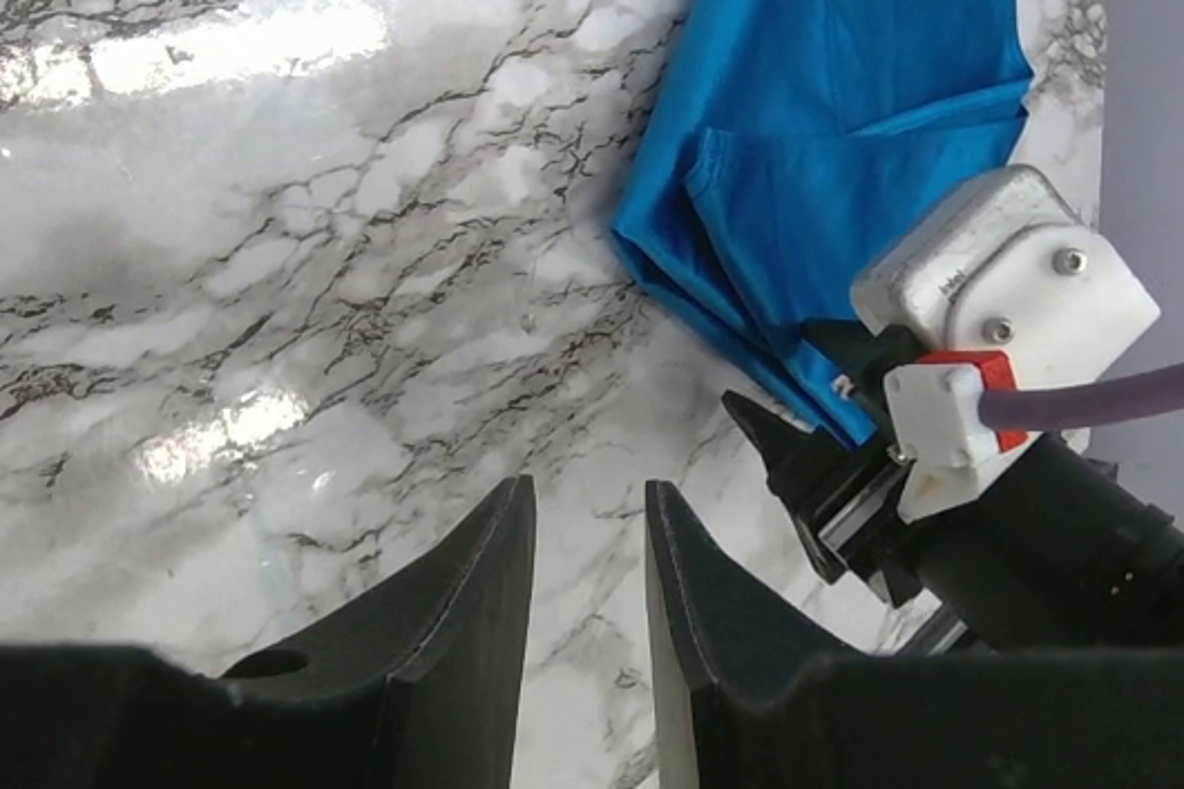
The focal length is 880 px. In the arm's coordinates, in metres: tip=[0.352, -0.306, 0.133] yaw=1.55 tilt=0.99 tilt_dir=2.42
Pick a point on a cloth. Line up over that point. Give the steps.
Cloth: pixel (850, 77)
Where the gripper would land: (298, 404)
Offset right in the picture ≈ 0.243 m
Offset up in the picture ≈ 0.107 m
Picture right, in the arm's axes = (cos(yaw), sin(yaw)) = (cos(1.55), sin(1.55)) = (0.021, 1.000)
Picture up, in the arm's axes = (-sin(yaw), cos(yaw)) = (-1.000, 0.021)
Move = offset right × picture right + offset up × picture up = 0.243 × (0.021, 1.000) + 0.107 × (-1.000, 0.021) = (-0.102, 0.245) m
Target = tip + move = (0.352, -0.306) + (-0.102, 0.245) = (0.250, -0.061) m
Length of the move = √((-0.102)² + 0.245²) = 0.265 m
Lined up to begin with (within 0.02 m)? 0.265 ≥ 0.02, so no
